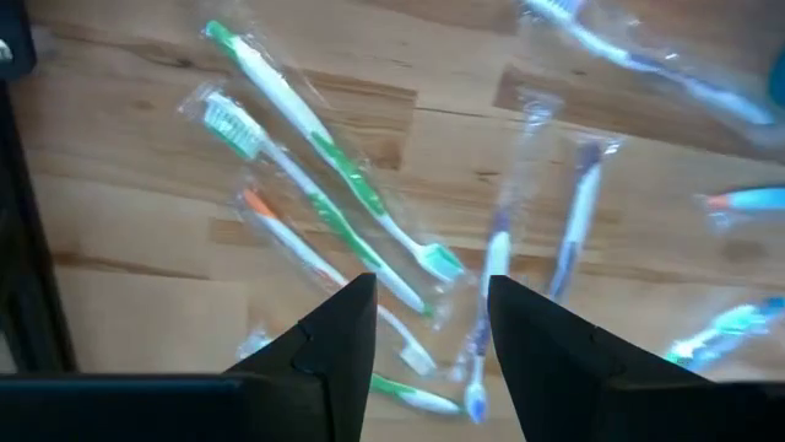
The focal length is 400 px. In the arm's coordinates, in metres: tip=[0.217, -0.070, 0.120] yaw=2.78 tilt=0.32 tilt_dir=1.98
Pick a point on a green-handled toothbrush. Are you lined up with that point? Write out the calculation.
Green-handled toothbrush: at (350, 176)
Spot straight below the gripper: (366, 146)
Error right in the picture ≈ -0.009 m
Error up in the picture ≈ -0.015 m
Picture right, in the arm's axes = (cos(yaw), sin(yaw)) = (cos(2.78), sin(2.78)) = (-0.935, 0.354)
Picture up, in the arm's axes = (-sin(yaw), cos(yaw)) = (-0.354, -0.935)
Move = error right * picture right + error up * picture up = -0.009 * (-0.935, 0.354) + (-0.015) * (-0.354, -0.935) = (0.014, 0.011) m
Target = tip + move = (0.217, -0.070) + (0.014, 0.011) = (0.231, -0.059) m
Length of the move = sqrt(0.014^2 + 0.011^2) = 0.018 m
Lined up (within 0.02 m)? 0.018 < 0.02, so yes
